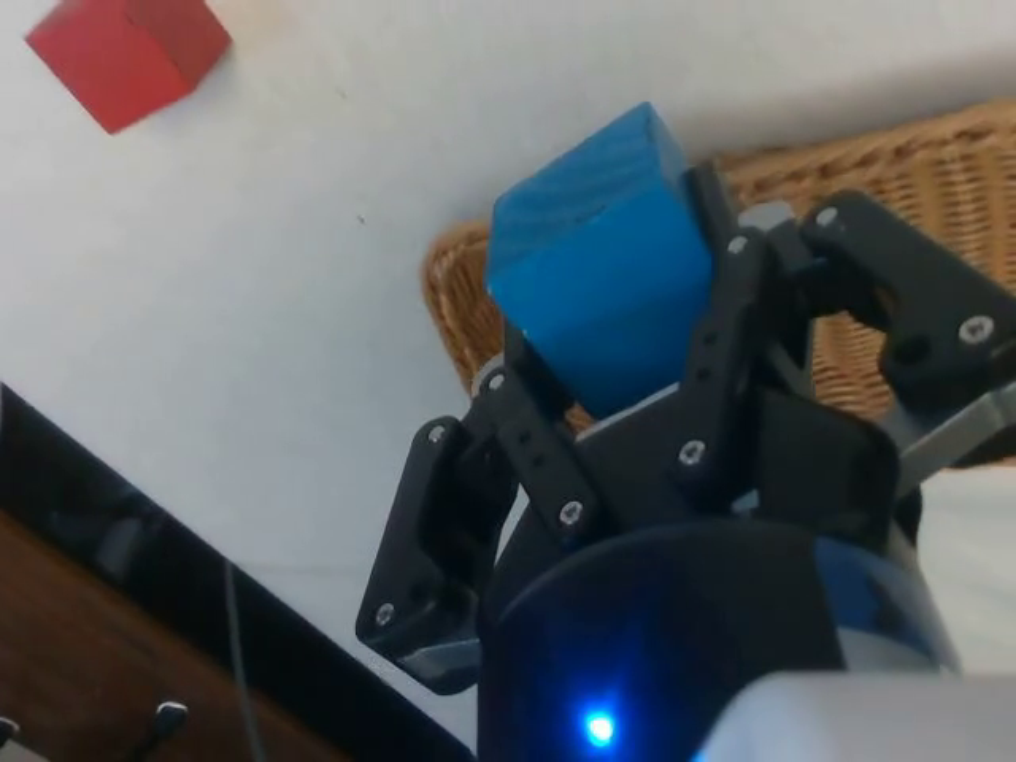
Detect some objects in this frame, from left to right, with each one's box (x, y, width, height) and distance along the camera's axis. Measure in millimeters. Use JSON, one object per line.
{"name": "brown wooden cabinet", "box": [0, 513, 348, 249], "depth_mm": 1004}
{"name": "red cube", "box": [27, 0, 203, 133], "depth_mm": 387}
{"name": "brown wicker basket", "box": [424, 103, 592, 315], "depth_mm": 421}

